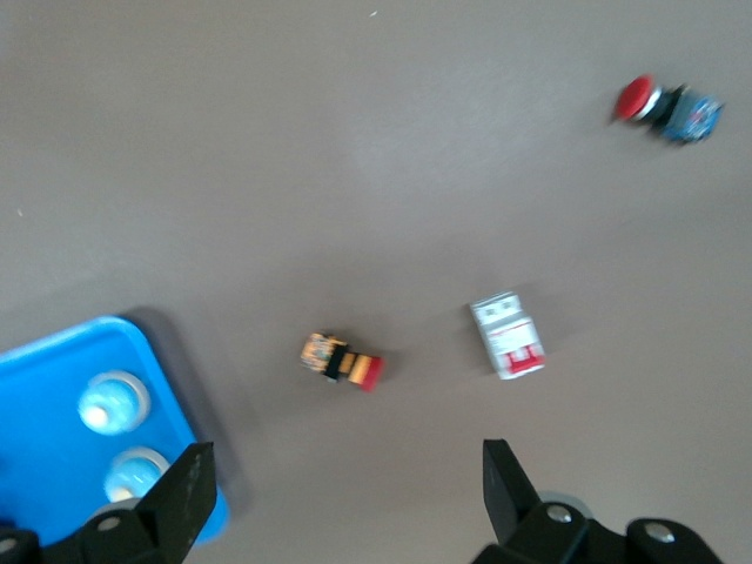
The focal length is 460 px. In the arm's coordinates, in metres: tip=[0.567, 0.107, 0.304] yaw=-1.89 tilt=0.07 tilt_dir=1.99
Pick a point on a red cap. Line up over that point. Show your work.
Red cap: at (632, 99)
Going straight down, the gripper lands at: (380, 293)
Offset right in the picture ≈ 0.228 m
Offset up in the picture ≈ 0.182 m
Picture right, in the arm's axes = (cos(yaw), sin(yaw)) = (cos(-1.89), sin(-1.89)) = (-0.314, -0.949)
Picture up, in the arm's axes = (-sin(yaw), cos(yaw)) = (0.949, -0.314)
Move = offset right · picture right + offset up · picture up = 0.228 · (-0.314, -0.949) + 0.182 · (0.949, -0.314) = (0.101, -0.274) m
Goal = tip + move = (0.567, 0.107) + (0.101, -0.274) = (0.668, -0.167) m
Length of the move = √(0.101² + (-0.274)²) = 0.292 m
Already lined up (within 0.02 m)? 0.292 ≥ 0.02, so no
